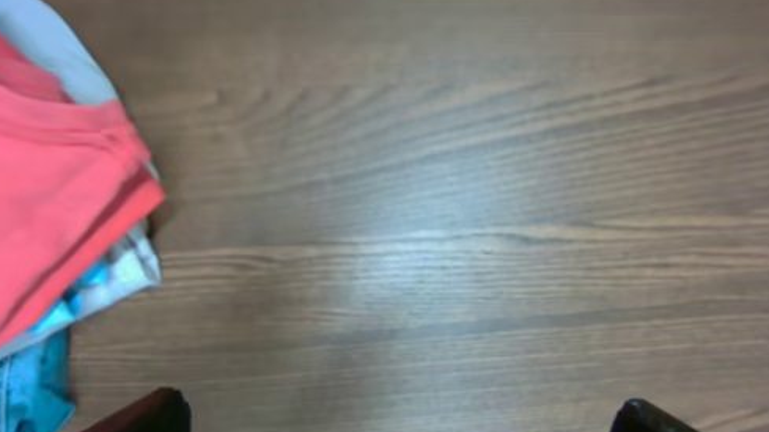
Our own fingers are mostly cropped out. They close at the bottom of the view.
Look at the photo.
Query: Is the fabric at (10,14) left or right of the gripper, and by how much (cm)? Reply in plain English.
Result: Laterally, the fabric at (10,14) lies away from the gripper tips by 25.6 centimetres left.
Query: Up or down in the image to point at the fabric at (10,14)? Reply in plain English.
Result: To point straight at the fabric at (10,14), the robot's hand shifts in its camera picture up.
